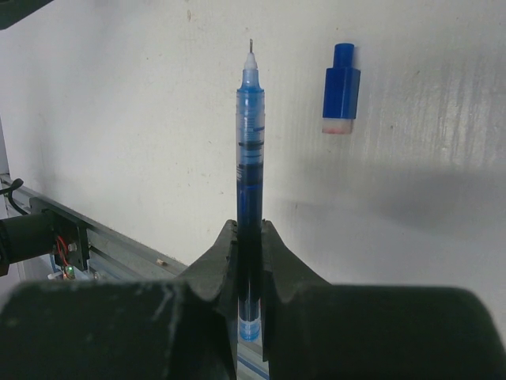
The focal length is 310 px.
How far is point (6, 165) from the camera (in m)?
0.636
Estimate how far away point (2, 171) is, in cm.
64.0
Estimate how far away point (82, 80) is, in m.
0.328
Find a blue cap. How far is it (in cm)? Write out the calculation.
Position in the image: (343, 78)
Opposite edges: (339, 118), (346, 44)
Size in pixels = sqrt((346 - 339)^2 + (118 - 44)^2) = 74 px
Real size ≈ 3.3 cm
Depth = focal length * real size / size in pixels = 310 * 3.3 / 74 = 13.8 cm
